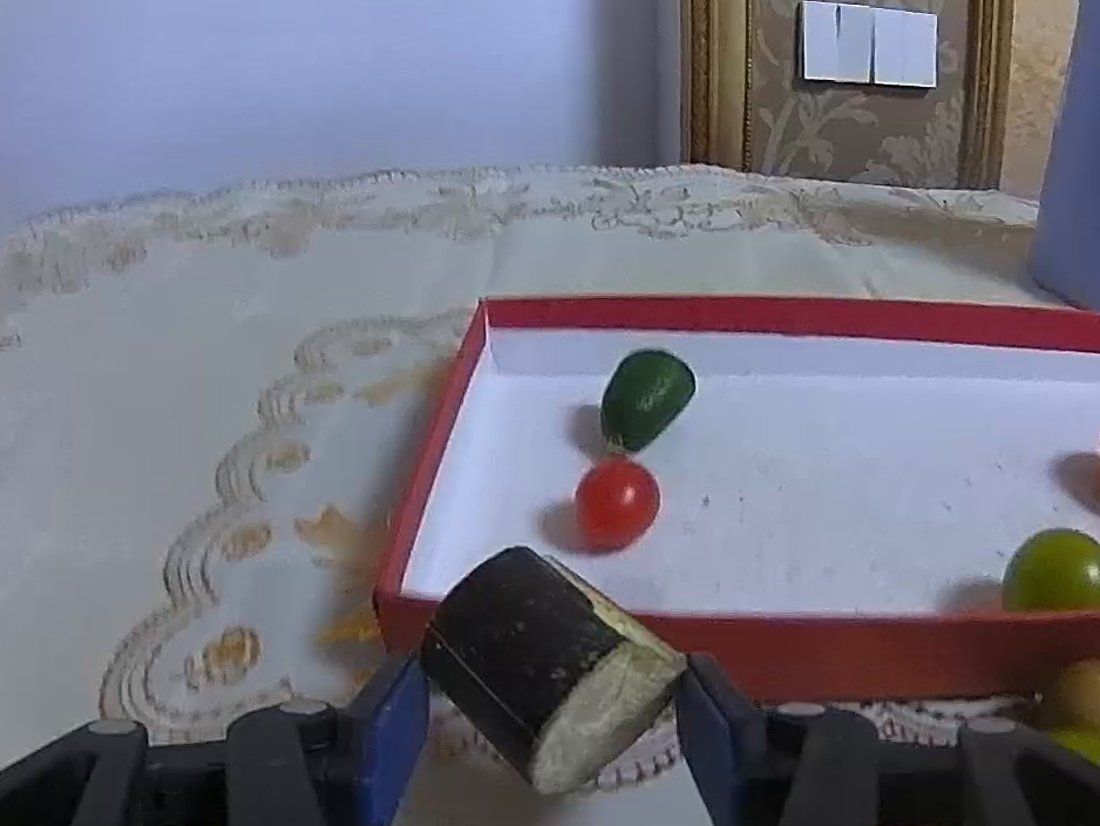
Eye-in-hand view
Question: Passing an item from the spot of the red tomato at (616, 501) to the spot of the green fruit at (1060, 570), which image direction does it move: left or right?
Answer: right

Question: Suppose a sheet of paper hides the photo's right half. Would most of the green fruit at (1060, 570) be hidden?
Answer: yes

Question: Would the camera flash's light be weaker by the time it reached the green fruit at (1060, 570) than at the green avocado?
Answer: no

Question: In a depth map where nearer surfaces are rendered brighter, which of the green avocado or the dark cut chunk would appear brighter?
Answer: the dark cut chunk

